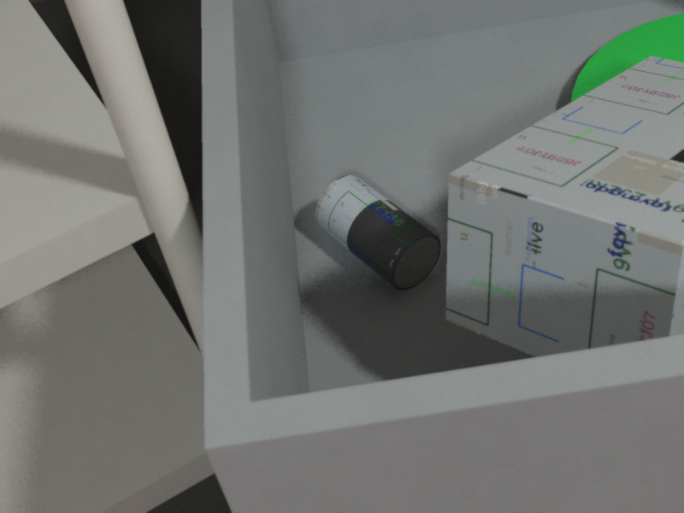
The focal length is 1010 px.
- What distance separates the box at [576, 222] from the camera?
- Depth: 0.352 metres.
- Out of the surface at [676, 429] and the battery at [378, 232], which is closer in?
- The surface at [676, 429] is nearer.
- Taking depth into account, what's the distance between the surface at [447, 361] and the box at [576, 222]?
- I'd say 0.144 metres.
